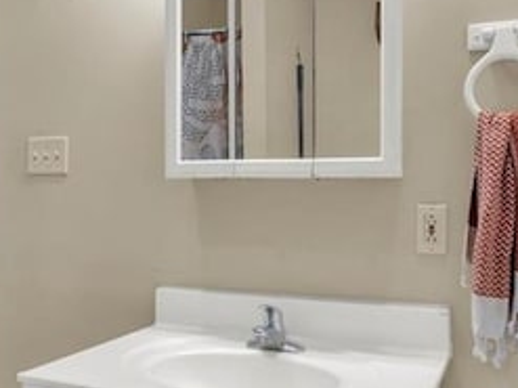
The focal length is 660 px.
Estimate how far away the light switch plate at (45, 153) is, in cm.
204.5
